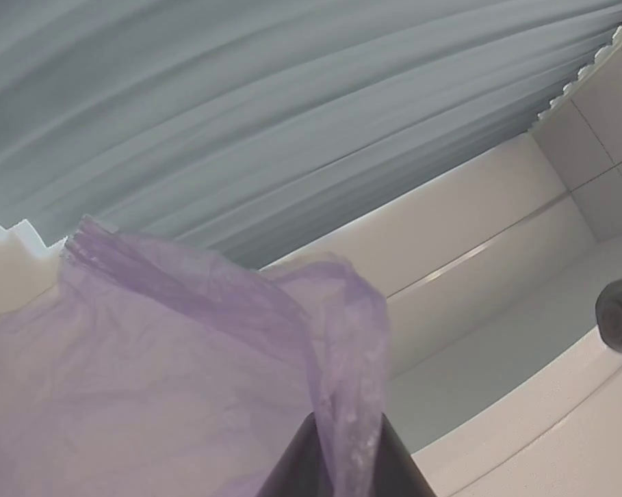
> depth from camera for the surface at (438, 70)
The camera is 1.018 meters from the surface at (438, 70).
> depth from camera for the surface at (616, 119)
The camera is 1.565 meters from the surface at (616, 119).
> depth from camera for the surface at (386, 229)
The camera is 2.282 meters from the surface at (386, 229).
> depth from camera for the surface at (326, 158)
The camera is 1.273 meters from the surface at (326, 158).
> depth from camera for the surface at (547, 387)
The camera is 1.086 meters from the surface at (547, 387).
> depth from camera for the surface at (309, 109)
The camera is 0.932 meters from the surface at (309, 109).
